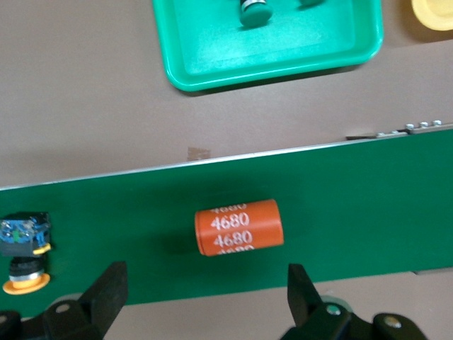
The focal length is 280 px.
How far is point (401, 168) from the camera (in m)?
0.284
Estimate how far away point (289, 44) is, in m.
0.333
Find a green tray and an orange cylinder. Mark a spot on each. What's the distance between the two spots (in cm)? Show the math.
Green tray: pixel (283, 60), depth ~ 33.4 cm
Orange cylinder: pixel (239, 227), depth ~ 23.8 cm
Gap in the image plane ~ 19.3 cm
Depth gap = 33.4 - 23.8 = 9.6 cm
Total distance = sqrt(gap in the image plane**2 + depth gap**2) = sqrt(19.3**2 + 9.6**2) = 21.6 cm
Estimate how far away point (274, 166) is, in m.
0.284
